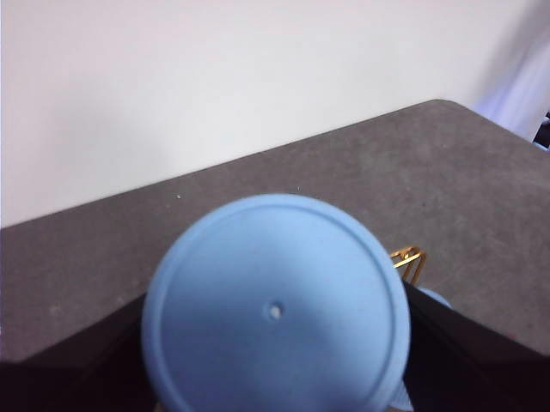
Prompt: Is the point at column 290, row 360 or the rack at column 410, row 257 the nearer one?
Response: the point at column 290, row 360

Prompt: How far does the camera sit from the point at column 22, row 163? Round it.
Response: about 23 inches

Prompt: Camera distance of the point at column 87, row 99? Round it.
Response: about 22 inches

Prompt: How much distance separates the camera from the point at column 74, row 304? Round it.
Response: about 21 inches

Prompt: depth from camera for the point at column 186, row 25
Round it.
Response: about 23 inches

Prompt: Compute the depth of the point at column 100, row 45 in camera coordinates. Round it.
Response: about 21 inches

Prompt: Roughly how far is the point at column 74, row 304 from the rack at column 410, row 257 in the actual scene? Round it.
Response: about 17 inches

